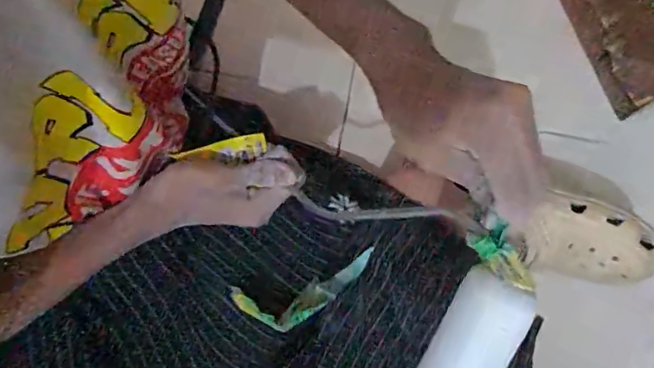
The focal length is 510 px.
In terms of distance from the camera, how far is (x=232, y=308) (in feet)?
1.459

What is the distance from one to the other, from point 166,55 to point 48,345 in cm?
25.7

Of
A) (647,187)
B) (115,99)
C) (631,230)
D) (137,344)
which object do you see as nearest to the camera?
(115,99)

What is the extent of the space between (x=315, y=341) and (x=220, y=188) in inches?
6.42

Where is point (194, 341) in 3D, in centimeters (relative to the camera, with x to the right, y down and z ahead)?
(-11.4, 13.6, 43.6)

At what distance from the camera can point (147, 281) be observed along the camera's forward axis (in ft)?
1.432

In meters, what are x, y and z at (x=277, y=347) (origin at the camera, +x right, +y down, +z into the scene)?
(-0.043, 0.143, 0.441)

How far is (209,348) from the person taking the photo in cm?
43.7

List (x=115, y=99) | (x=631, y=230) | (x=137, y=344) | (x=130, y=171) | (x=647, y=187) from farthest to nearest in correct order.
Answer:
(x=647, y=187) → (x=631, y=230) → (x=137, y=344) → (x=130, y=171) → (x=115, y=99)

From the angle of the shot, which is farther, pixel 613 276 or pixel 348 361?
pixel 613 276

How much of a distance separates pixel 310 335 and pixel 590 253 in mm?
282

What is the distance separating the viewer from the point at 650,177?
62.3 centimetres

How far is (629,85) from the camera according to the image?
545mm

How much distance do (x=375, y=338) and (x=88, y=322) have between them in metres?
0.244

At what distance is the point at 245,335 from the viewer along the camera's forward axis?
442 millimetres

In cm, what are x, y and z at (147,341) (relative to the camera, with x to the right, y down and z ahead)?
(-15.4, 13.5, 43.2)

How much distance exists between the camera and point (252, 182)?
0.377 m

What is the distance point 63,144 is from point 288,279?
0.216 meters

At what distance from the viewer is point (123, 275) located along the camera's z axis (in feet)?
1.418

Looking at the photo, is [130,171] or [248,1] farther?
[248,1]

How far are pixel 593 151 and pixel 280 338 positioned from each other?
487 mm

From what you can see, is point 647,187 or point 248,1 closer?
point 248,1

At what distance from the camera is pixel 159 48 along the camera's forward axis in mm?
366
